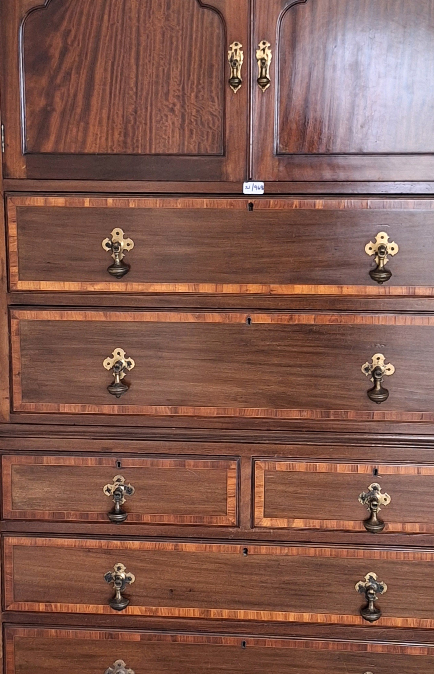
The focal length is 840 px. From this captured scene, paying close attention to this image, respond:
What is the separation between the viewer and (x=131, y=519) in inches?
82.7

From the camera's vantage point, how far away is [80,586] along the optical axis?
2.14 meters

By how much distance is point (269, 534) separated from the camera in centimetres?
205

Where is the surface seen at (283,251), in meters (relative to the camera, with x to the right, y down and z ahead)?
(0.16, -0.20, 1.98)

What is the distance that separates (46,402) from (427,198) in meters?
1.04

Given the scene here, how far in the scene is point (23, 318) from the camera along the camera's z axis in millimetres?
2077

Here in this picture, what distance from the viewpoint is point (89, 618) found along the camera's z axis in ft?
7.04

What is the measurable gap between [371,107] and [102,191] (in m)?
0.66

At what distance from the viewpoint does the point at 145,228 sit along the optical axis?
2022 millimetres

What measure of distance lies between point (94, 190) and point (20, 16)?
0.44 m

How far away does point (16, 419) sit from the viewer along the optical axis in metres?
2.12

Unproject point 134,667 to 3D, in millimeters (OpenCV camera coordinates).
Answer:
(-208, 840, 2140)

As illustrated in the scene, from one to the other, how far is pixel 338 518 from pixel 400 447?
23cm

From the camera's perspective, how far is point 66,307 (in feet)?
6.78

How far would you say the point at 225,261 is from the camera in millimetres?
2001

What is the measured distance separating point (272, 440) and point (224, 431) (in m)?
0.12

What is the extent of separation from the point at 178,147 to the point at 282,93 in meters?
0.27

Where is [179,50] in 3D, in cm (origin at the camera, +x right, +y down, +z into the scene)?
(-9, -66, 196)
